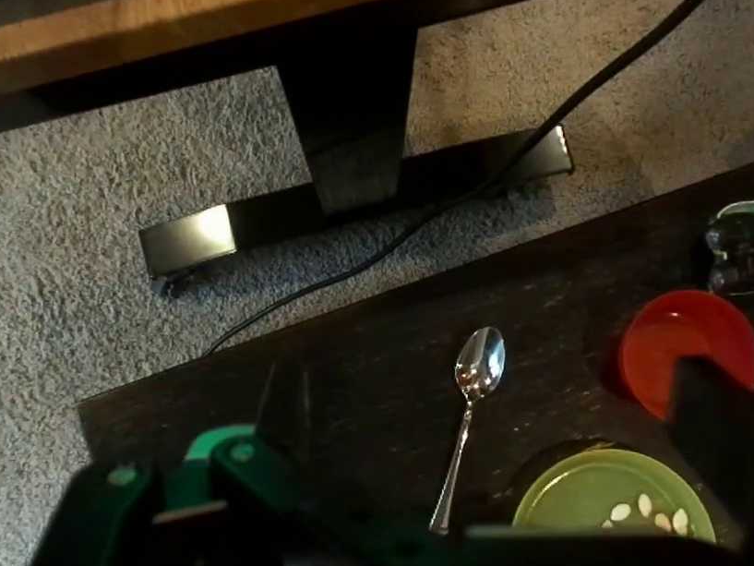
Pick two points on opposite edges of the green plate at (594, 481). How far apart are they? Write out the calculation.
Physical span ~ 15.2 cm
Edges: (531, 487), (698, 498)
Span in pixels = sqrt((698 - 531)**2 + (498 - 487)**2) = 167 px
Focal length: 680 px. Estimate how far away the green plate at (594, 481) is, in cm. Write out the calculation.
Distance from the camera = focal length * physical span / span in pixels = 680 * 15.2 / 167 = 61.9 cm
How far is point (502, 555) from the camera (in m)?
0.091
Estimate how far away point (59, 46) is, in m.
0.353
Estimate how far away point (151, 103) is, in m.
1.114
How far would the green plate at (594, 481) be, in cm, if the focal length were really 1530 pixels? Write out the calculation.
Distance from the camera = focal length * physical span / span in pixels = 1530 * 15.2 / 167 = 139.3 cm
